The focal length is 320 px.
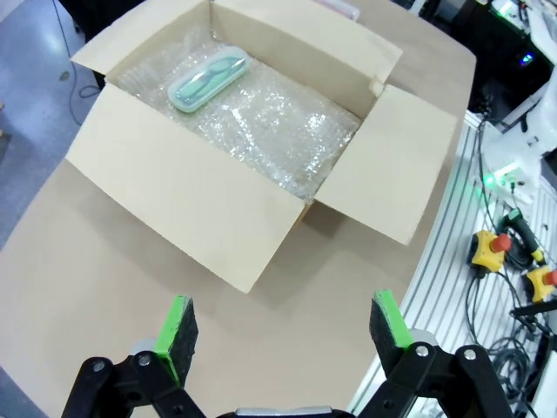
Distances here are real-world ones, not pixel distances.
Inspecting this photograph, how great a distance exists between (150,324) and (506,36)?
6.568 feet

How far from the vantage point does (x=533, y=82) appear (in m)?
1.662

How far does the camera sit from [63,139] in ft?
4.356

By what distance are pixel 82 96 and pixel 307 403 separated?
5.853 ft

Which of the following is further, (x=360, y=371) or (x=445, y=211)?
(x=445, y=211)

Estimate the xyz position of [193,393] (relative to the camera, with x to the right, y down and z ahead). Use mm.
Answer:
(-116, 245, 374)

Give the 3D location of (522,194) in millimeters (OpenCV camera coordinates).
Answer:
(696, -54, 708)

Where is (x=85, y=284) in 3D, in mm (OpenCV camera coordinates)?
(-282, 103, 396)

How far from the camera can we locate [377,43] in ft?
1.643

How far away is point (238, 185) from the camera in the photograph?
37.6 cm

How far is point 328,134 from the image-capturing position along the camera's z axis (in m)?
0.514

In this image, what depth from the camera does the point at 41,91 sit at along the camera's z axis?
1.399 m

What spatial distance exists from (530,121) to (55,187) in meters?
1.032

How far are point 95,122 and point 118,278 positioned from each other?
0.750ft

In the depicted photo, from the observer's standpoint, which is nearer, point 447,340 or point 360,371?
point 360,371

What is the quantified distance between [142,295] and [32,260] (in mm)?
203

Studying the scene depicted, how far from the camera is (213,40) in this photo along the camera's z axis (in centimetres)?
55.2

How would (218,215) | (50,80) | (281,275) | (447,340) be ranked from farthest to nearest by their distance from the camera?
(50,80), (447,340), (281,275), (218,215)

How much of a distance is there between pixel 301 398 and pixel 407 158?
356 millimetres

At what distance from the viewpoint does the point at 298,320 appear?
0.426 m

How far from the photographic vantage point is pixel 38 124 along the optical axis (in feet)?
4.366

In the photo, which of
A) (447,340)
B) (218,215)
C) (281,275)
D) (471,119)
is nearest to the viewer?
(218,215)

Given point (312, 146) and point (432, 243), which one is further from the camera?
point (432, 243)
